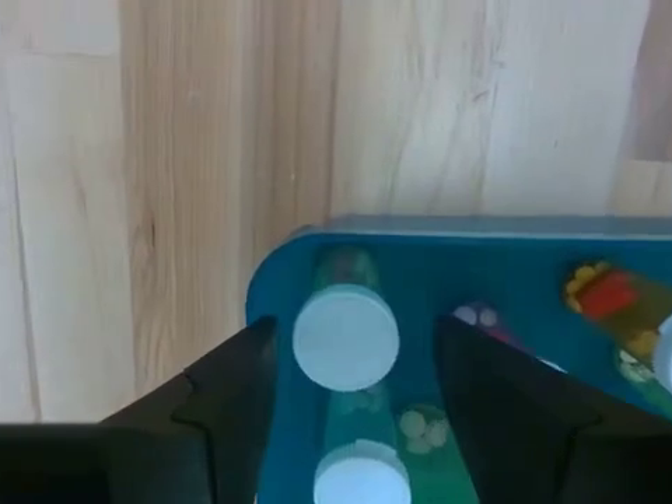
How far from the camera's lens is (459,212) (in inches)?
6.68

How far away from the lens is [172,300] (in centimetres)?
17.9

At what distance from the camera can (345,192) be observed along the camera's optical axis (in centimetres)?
16.9

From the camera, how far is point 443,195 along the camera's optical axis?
6.65 inches

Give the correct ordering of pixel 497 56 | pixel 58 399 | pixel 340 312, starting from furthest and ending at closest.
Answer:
1. pixel 58 399
2. pixel 497 56
3. pixel 340 312

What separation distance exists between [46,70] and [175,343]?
113 mm

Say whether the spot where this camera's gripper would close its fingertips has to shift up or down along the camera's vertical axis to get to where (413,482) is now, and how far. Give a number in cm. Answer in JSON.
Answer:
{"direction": "down", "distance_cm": 7.6}

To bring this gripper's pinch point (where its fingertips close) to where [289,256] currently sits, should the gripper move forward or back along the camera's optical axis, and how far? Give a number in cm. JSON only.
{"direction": "forward", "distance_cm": 6.3}

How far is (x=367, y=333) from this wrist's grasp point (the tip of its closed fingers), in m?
0.005

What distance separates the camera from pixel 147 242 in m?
0.175

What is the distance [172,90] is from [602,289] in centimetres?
16.5

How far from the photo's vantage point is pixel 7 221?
0.173 meters

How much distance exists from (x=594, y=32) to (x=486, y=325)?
0.106 meters

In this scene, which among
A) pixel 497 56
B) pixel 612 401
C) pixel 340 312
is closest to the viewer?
pixel 612 401

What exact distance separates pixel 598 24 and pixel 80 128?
0.608 feet

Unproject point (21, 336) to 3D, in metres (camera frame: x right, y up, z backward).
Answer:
(-0.131, -0.035, -0.183)

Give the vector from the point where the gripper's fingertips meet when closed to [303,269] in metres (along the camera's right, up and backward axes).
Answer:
(-0.018, 0.013, -0.064)

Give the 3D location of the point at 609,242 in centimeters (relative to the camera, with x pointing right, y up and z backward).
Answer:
(9.4, 0.3, -16.2)

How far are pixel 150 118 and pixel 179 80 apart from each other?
0.018 meters

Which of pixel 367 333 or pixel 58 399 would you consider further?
pixel 58 399

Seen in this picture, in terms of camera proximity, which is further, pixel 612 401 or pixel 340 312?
pixel 340 312

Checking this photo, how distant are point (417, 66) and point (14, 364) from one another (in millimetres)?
201

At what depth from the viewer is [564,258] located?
173 mm

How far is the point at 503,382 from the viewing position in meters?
0.076

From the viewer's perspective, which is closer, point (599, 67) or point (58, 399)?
point (599, 67)

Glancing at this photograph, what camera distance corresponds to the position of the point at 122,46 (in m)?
0.160

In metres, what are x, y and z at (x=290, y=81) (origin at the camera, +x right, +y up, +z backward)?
(-0.016, 0.061, -0.164)
